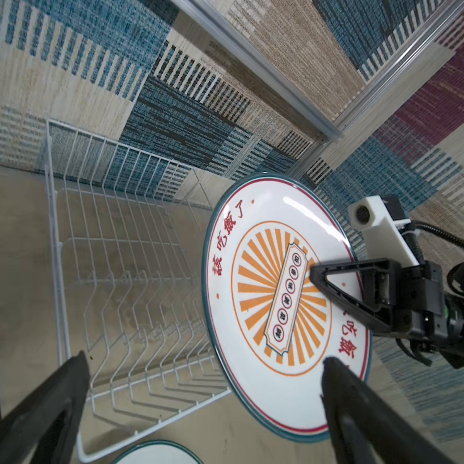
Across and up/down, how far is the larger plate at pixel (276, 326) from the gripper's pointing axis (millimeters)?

62 to the right; 80 down

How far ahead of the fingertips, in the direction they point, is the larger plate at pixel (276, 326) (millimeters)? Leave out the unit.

95

